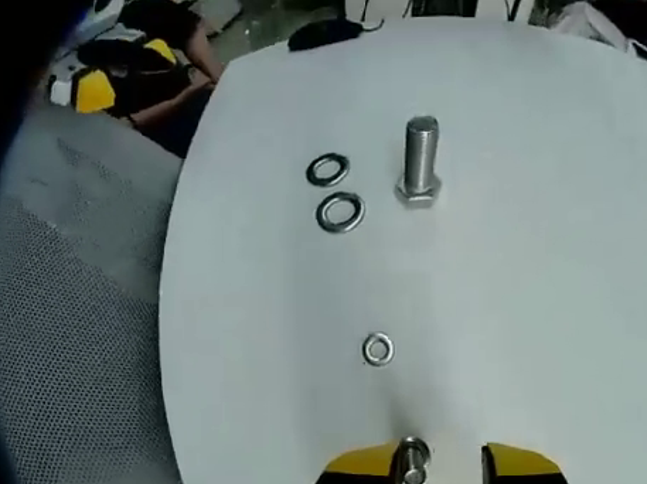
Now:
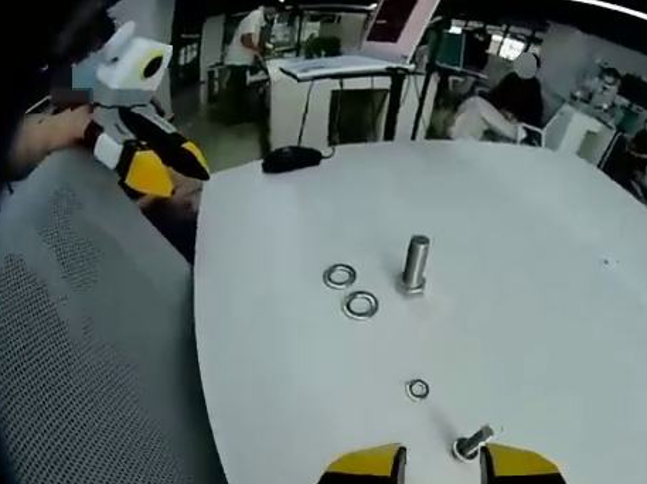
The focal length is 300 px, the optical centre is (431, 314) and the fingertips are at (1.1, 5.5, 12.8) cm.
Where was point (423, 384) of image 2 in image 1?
[384, 345]
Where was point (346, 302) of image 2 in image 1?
[324, 206]
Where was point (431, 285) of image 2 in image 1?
[447, 191]
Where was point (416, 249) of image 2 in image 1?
[418, 138]
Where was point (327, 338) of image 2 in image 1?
[293, 255]
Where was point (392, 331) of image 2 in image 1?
[372, 254]
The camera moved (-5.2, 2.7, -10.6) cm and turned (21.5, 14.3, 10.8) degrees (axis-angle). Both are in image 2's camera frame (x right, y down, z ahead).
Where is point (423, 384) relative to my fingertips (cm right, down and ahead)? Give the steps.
Same point in image 1: (384, 345)
Lens distortion: small
Corrected for the turn = (384, 345) rotated by (-21.5, -14.3, -10.8) degrees = (310, 496)
Parallax in x = 310 - 423 = -113 px
Pixels from centre = 310 - 431 = -121 px
Depth = (focal length * move right - pixels from centre * move ahead) / parallax = (300 * (-5.2) - (-121) * (-10.6)) / (-113) = (-1560 - 1282.6) / (-113) = -2842.6 / (-113) = 25.2 cm
Right of the camera = (x - centre x) * depth / focal length = (423 - 431) * 25.2 / 300 = -0.7 cm
Down from the camera = (y - centre y) * depth / focal length = (384 - 314) * 25.2 / 300 = 5.9 cm
Offset = (right, down, depth) - fingertips = (-0.7, 5.9, 25.2) - (1.1, 5.5, 12.8) = (-1.8, 0.4, 12.4) cm
Between the fingers? no
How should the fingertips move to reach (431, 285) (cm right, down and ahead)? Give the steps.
Same point in image 1: (447, 191)
Lens distortion: small
Corrected for the turn = (447, 191) rotated by (-21.5, -14.3, -10.8) degrees = (361, 315)
Parallax in x = 361 - 431 = -70 px
Pixels from centre = 361 - 431 = -70 px
Depth = (focal length * move right - pixels from centre * move ahead) / parallax = (300 * (-5.2) - (-70) * (-10.6)) / (-70) = (-1560 - 742) / (-70) = -2302 / (-70) = 32.9 cm
Right of the camera = (x - centre x) * depth / focal length = (431 - 431) * 32.9 / 300 = 0.0 cm
Down from the camera = (y - centre y) * depth / focal length = (285 - 314) * 32.9 / 300 = -3.2 cm
Offset = (right, down, depth) - fingertips = (0.0, -3.2, 32.9) - (1.1, 5.5, 12.8) = (-1.1, -8.7, 20.1) cm
Between the fingers? no
